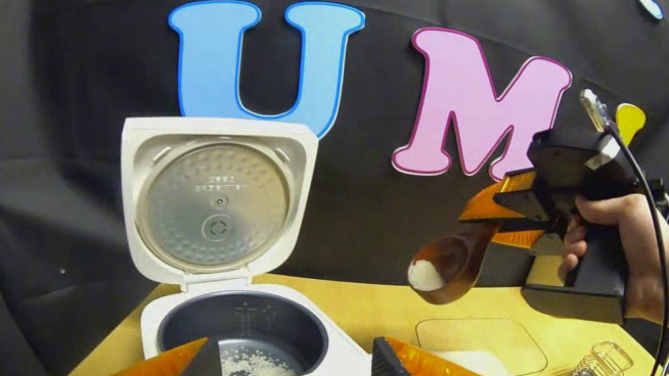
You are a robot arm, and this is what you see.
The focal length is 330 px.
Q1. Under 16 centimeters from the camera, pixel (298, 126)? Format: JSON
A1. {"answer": false}

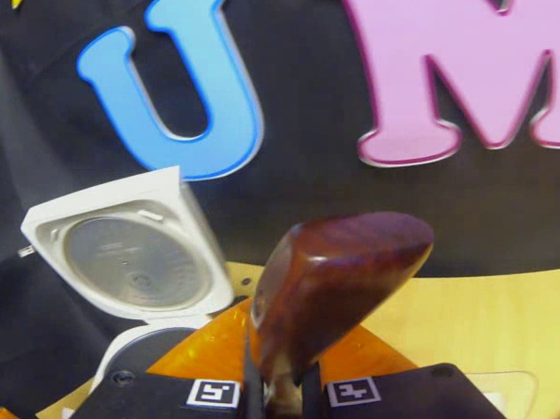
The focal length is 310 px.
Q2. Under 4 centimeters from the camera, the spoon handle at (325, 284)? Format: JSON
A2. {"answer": false}

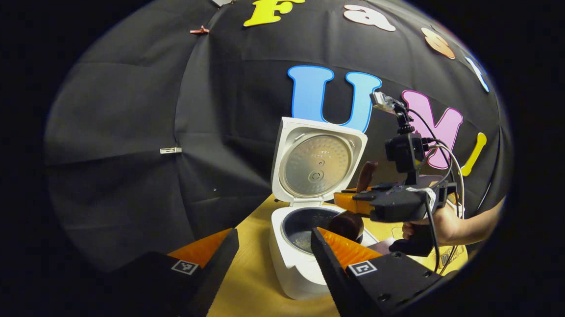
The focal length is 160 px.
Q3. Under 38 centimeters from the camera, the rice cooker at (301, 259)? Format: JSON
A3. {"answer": true}

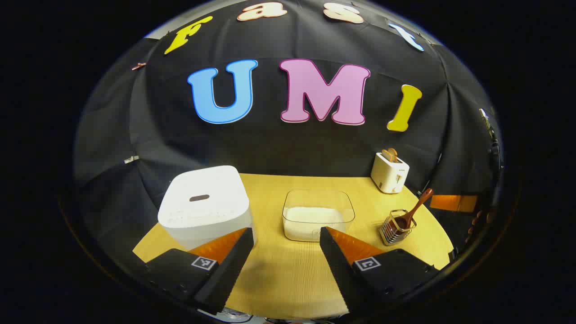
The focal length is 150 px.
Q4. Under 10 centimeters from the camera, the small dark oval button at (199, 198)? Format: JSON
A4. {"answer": false}

